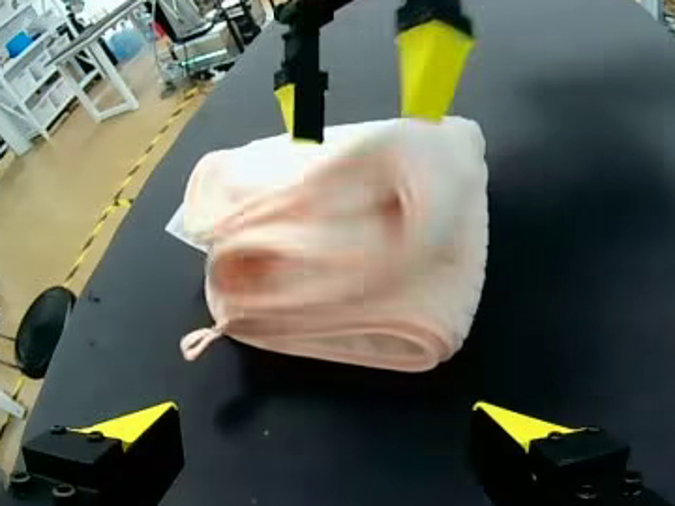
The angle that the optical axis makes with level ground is 51°.
